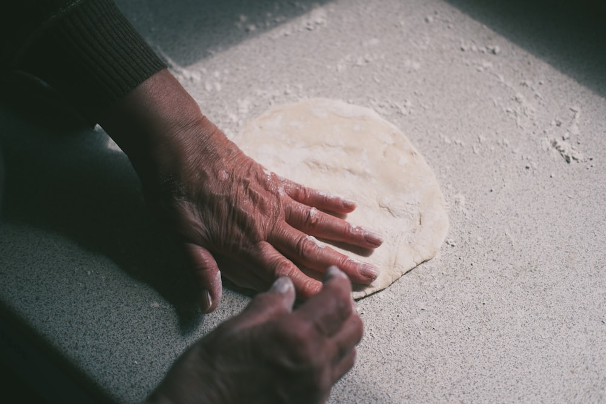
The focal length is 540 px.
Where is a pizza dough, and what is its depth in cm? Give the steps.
Position in the image: (357, 177)
Endpoints: (274, 108), (439, 246)
Size in the image = sqrt((439 - 274)^2 + (246 - 108)^2) = 215 px
Physical size ≈ 18.0 cm
Depth = focal length * physical size / size in the image = 540 * 18.0 / 215 = 45.2 cm
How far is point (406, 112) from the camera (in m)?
0.506
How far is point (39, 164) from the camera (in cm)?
46.7
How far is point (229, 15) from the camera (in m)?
0.592
